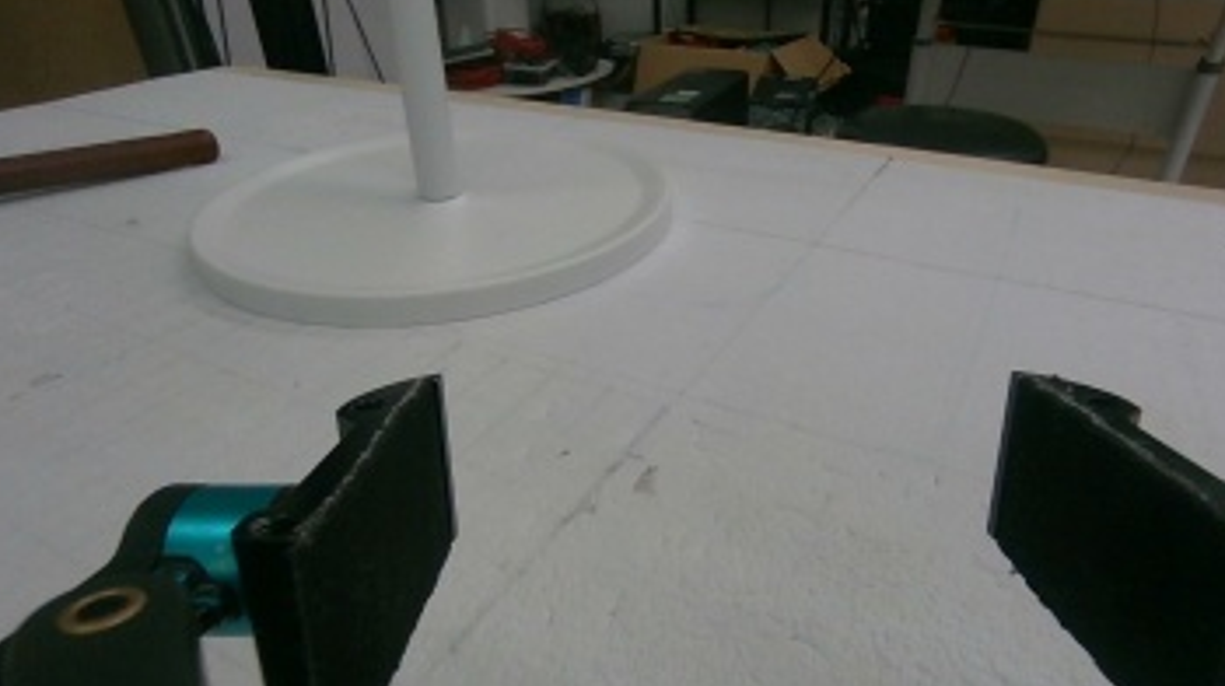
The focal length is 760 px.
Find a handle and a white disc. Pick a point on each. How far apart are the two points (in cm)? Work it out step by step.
Handle: pixel (134, 155), depth ~ 40.7 cm
White disc: pixel (320, 246), depth ~ 29.9 cm
Offset across the image ~ 16.3 cm
Depth offset = 40.7 - 29.9 = 10.8 cm
Total distance = sqrt(offset across the image**2 + depth offset**2) = sqrt(16.3**2 + 10.8**2) = 19.6 cm
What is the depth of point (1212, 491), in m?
0.07
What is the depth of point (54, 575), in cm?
17.3
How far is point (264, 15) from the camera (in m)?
1.36
